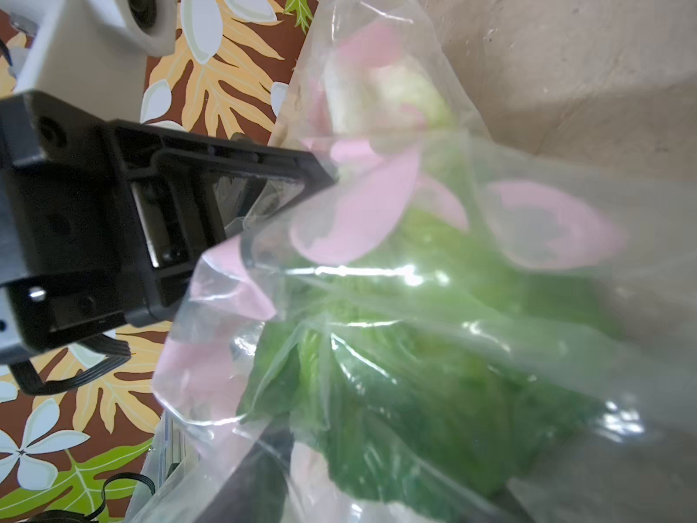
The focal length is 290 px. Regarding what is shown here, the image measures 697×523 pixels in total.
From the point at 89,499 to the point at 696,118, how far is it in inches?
33.14

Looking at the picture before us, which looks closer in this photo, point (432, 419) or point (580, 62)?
point (432, 419)

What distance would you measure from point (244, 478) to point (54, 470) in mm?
694

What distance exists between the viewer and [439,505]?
2.67 inches

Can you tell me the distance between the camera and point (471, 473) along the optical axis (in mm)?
68

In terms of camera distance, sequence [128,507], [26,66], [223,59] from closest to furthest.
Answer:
[26,66] < [223,59] < [128,507]

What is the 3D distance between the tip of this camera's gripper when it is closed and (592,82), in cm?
14.1

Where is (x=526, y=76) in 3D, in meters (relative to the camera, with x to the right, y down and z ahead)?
(0.079, -0.076, 0.126)

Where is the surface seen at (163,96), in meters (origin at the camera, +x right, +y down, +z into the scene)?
(-0.296, -0.246, 0.482)

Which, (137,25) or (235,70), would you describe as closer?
(137,25)

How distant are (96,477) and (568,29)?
2.676 feet

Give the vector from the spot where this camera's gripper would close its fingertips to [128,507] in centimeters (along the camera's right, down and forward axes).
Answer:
(-41.6, 38.0, 47.1)

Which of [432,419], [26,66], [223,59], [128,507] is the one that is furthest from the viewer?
[128,507]

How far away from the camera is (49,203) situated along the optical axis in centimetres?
8.6

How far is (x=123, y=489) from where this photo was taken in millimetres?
564

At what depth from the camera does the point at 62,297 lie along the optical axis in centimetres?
9.1

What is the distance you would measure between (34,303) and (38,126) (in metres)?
0.045

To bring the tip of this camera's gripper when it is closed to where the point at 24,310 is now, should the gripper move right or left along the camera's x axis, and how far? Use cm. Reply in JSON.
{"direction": "left", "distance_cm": 9.1}

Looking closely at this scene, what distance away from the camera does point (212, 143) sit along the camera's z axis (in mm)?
109

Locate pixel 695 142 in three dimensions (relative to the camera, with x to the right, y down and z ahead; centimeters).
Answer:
(9.8, -3.1, 7.8)

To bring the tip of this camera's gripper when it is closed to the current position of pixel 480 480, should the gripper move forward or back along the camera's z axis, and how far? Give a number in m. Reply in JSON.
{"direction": "back", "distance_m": 0.030}

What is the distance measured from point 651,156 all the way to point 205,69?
1.965 ft

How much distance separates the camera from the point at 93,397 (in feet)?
1.691

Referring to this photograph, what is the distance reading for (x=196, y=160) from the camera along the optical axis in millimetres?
110

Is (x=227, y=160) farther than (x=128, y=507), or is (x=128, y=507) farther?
(x=128, y=507)

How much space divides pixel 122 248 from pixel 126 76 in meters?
0.077

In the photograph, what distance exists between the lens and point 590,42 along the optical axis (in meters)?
0.109
